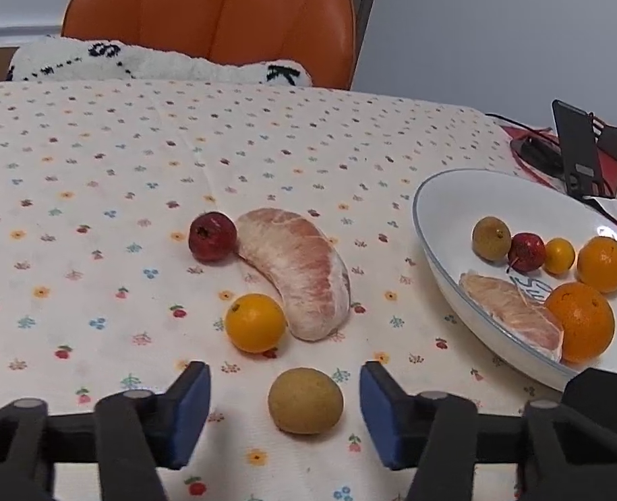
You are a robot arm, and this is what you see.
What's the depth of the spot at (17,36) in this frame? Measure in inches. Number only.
52

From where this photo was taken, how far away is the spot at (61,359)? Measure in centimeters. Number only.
18

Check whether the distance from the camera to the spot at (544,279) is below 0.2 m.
no

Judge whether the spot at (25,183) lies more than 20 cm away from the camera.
yes

